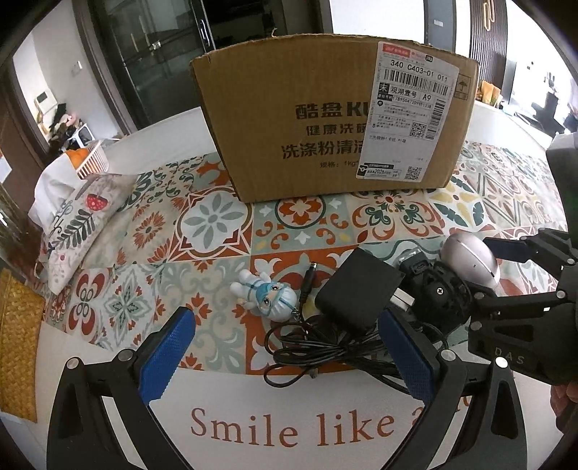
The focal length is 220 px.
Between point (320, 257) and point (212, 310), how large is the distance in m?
0.099

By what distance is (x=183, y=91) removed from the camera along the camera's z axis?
489 millimetres

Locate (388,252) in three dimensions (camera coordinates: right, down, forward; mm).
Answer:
(86, 6, 175)

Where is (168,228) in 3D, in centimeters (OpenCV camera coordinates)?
(-13.4, -2.0, 22.7)

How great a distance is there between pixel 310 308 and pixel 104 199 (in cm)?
32.2

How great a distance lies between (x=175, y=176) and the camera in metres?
0.290

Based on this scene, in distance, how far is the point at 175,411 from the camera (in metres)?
0.122

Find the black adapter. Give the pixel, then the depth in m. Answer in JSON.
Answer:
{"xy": [358, 289], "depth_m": 0.133}

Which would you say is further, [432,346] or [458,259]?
[458,259]

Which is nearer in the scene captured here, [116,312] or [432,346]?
[432,346]

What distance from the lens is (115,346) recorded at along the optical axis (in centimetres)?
15.7

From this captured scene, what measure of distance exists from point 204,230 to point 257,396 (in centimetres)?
16.4

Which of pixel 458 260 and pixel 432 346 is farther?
pixel 458 260

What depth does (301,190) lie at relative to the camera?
0.207m

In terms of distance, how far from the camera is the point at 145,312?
6.87 inches

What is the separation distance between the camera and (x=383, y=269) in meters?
0.139

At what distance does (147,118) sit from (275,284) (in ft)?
5.978

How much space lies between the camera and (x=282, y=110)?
14.0cm
